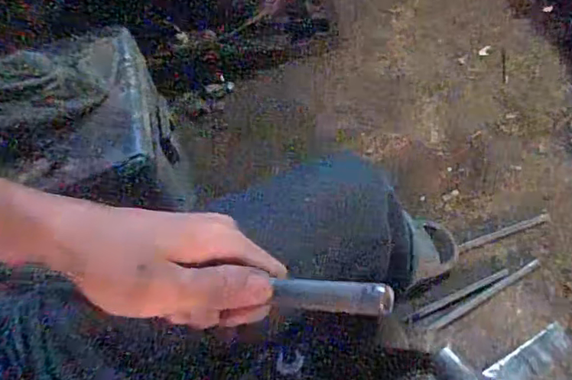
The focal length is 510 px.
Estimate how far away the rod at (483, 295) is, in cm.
96.3
